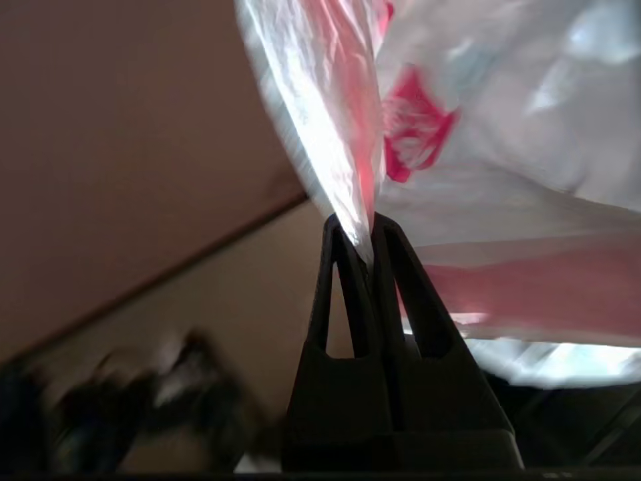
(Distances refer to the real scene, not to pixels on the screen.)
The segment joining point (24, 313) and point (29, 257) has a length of 95 mm.
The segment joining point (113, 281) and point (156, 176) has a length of 183 mm.
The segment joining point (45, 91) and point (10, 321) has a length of 334 mm.
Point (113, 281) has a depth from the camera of 674 mm.
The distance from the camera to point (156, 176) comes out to 637 mm.
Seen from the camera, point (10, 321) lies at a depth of 623 mm.
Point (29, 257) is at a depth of 594 mm.
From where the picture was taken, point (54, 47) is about 504 mm away.
